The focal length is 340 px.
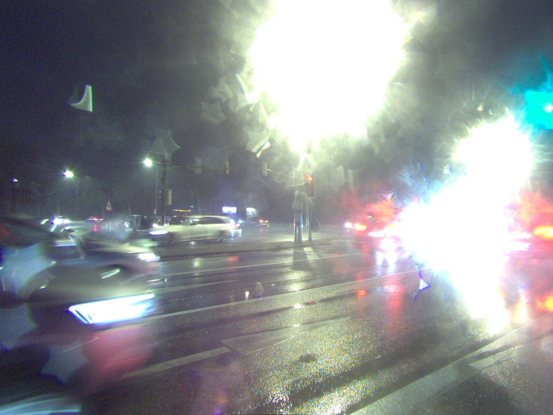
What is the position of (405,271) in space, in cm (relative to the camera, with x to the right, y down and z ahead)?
(318, 152, 831)

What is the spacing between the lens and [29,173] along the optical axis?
105 ft

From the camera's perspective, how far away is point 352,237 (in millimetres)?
11246

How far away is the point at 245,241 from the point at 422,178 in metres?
35.0

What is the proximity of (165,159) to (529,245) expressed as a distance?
2358 centimetres

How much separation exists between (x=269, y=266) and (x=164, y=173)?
19571 millimetres

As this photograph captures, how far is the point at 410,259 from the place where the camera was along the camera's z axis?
1006cm

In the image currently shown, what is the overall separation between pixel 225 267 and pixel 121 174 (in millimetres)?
72048

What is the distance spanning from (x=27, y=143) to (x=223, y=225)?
85.3 ft

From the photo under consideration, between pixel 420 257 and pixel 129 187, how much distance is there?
7142 centimetres

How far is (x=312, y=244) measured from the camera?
15434 mm

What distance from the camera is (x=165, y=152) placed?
26.4m

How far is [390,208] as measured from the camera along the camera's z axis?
1097cm

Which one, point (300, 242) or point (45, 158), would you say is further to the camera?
point (45, 158)

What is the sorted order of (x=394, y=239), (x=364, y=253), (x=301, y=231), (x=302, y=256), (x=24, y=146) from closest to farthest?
(x=394, y=239) → (x=302, y=256) → (x=364, y=253) → (x=301, y=231) → (x=24, y=146)

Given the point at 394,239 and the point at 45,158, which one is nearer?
the point at 394,239

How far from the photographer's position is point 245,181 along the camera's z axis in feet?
178

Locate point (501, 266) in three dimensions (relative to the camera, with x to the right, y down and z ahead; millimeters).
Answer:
(6165, 1561, 9231)

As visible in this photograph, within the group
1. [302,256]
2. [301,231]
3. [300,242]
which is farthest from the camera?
[301,231]

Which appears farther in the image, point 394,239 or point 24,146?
point 24,146

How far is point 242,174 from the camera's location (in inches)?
2149

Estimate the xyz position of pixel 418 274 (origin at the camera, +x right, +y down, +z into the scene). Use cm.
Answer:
(329, 150, 784)

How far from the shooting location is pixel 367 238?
10787 mm
